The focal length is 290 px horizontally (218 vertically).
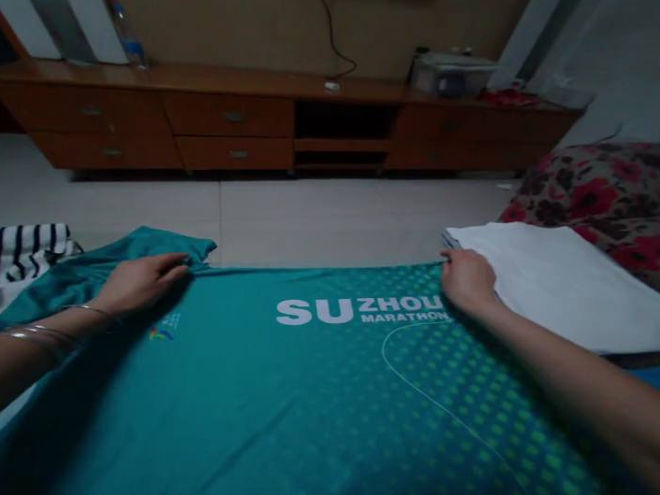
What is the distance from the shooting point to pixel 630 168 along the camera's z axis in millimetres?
817

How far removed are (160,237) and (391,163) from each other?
1.39m

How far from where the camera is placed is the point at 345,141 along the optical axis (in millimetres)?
1516

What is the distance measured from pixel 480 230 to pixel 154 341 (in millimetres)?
582

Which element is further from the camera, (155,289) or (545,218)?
(545,218)

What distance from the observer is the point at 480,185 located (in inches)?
71.25

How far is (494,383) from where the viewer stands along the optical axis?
0.31 metres

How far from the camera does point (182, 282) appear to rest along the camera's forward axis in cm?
39.8

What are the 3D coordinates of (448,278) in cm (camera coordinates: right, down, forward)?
(16.6, 5.8, 39.9)

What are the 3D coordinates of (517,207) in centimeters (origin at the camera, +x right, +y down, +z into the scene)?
(65.9, -17.8, 105.5)

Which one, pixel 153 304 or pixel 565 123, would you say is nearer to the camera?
pixel 153 304

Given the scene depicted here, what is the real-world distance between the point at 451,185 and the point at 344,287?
163.6 centimetres

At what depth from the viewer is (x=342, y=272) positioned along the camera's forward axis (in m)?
0.46

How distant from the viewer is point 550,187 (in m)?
0.90

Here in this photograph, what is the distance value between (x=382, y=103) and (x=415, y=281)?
1.36 meters

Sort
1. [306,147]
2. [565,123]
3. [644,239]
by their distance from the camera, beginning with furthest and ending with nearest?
[565,123] > [306,147] > [644,239]

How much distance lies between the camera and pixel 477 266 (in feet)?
1.26

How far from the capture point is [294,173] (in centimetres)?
166.1

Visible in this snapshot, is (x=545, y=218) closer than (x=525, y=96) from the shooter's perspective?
Yes

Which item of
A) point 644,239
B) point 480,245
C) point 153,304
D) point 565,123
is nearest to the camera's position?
point 153,304

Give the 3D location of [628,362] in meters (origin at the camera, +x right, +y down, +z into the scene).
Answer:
(0.725, 0.366, 0.638)

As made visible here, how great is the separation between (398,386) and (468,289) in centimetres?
18.0

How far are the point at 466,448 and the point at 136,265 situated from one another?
446mm
